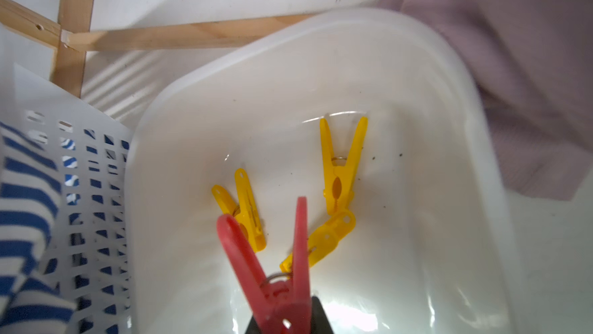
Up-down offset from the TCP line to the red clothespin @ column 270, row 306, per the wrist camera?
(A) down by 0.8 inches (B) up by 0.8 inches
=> B
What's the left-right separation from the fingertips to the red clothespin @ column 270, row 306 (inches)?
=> Left by 0.2 inches.
